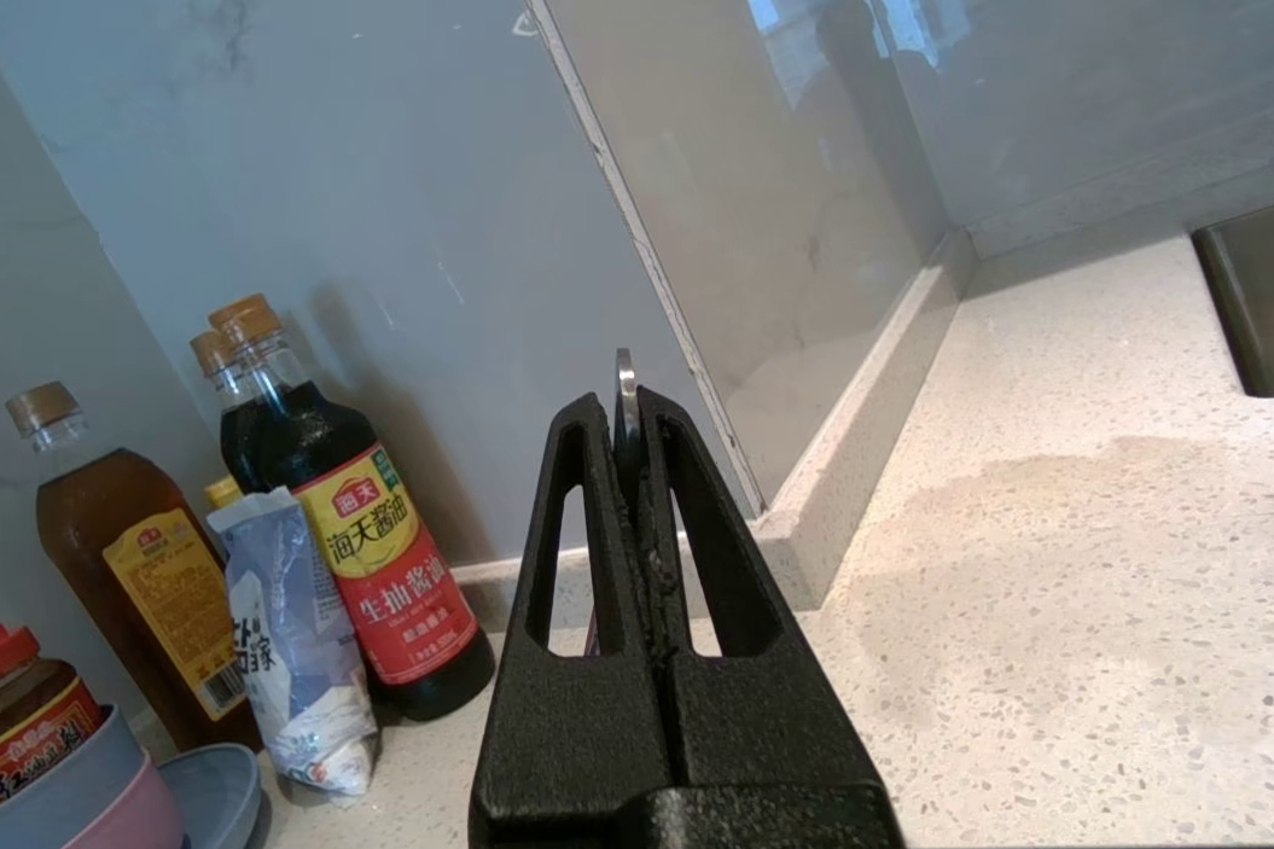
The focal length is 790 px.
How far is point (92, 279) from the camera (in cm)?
58.9
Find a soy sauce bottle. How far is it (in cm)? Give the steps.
Position in the image: (301, 442)
Endpoints: (212, 314), (466, 701)
Apparent size = √((466 - 212)² + (701 - 314)²) = 463 px
Physical size ≈ 25.2 cm
Depth = focal length · physical size / apparent size = 790 · 25.2 / 463 = 43.0 cm
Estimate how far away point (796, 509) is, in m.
0.38
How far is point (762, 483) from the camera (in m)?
0.39
